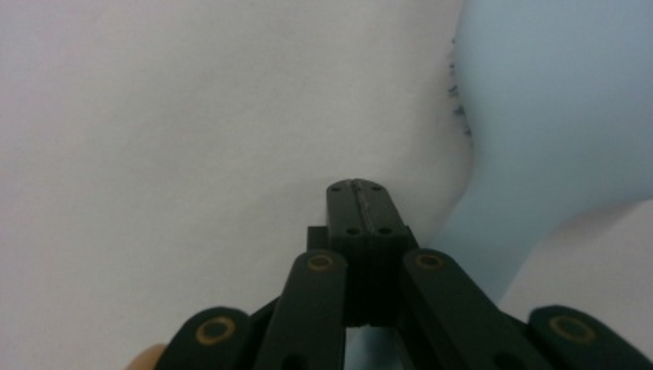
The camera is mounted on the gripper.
point (142, 159) z distance from camera = 0.131 meters
point (143, 114) z distance from camera = 0.131 meters
point (301, 222) z distance from camera = 0.123 meters
point (73, 296) z distance from camera = 0.135 meters
point (418, 347) z distance from camera = 0.068 meters
